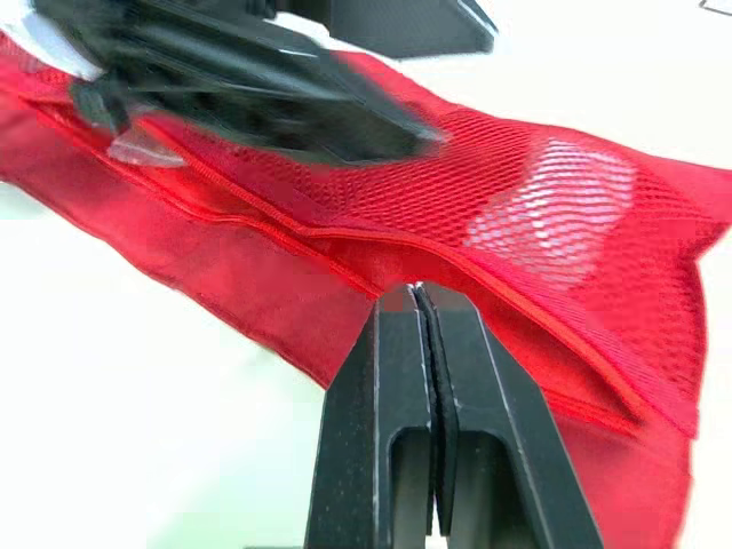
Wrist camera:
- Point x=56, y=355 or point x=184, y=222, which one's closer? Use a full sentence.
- Looking at point x=184, y=222 and point x=56, y=355, what sits nearer the lens is point x=56, y=355.
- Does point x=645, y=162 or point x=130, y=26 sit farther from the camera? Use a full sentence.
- Seen from the camera, of point x=645, y=162 and point x=130, y=26 the further one is point x=645, y=162.
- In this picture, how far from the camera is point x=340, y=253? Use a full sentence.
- From the viewpoint of this photo, point x=340, y=253 is 17.0 cm away.
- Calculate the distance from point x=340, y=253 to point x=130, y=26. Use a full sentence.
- The real-world distance between point x=340, y=253 and point x=130, y=26 is approximately 9.4 cm.
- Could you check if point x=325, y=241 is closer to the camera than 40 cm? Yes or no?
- Yes.
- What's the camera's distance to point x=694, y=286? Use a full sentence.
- Measured from the camera, point x=694, y=286 is 15.5 cm away.
